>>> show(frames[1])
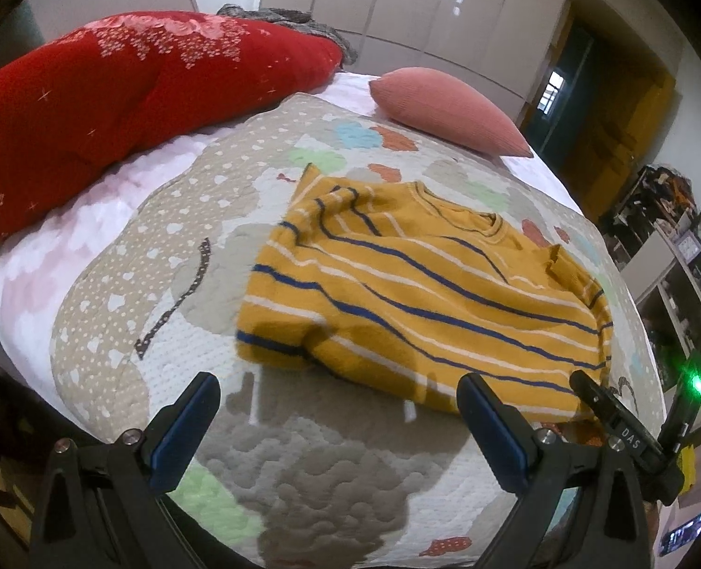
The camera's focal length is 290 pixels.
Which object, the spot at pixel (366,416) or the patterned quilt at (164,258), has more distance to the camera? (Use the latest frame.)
patterned quilt at (164,258)
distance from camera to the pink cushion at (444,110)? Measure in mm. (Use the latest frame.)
535
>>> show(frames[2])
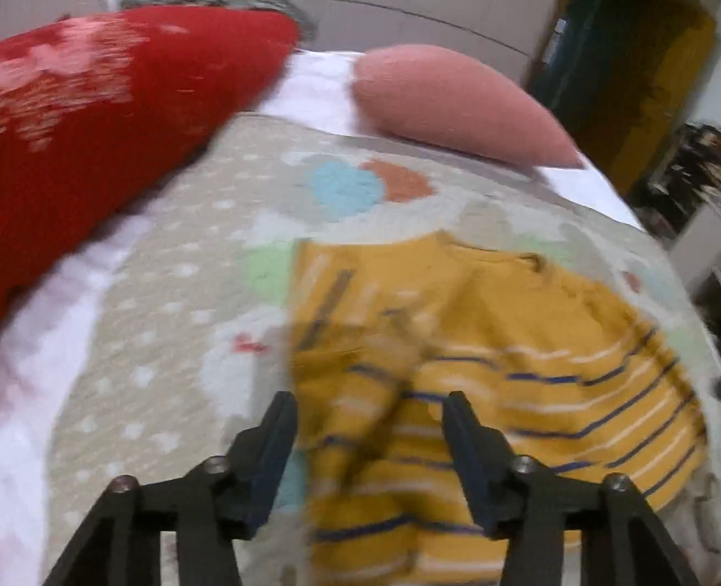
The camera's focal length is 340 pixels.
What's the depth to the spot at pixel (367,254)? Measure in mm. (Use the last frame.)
274
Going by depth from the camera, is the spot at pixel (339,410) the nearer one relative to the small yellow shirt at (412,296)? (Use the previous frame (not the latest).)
yes
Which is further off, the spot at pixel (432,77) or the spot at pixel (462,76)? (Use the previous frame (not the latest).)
spot at pixel (462,76)
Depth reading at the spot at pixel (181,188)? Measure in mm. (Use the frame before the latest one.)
273
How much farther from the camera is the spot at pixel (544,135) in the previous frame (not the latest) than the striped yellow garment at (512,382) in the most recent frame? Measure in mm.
2147
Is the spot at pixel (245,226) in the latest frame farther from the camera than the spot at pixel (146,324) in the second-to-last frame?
yes
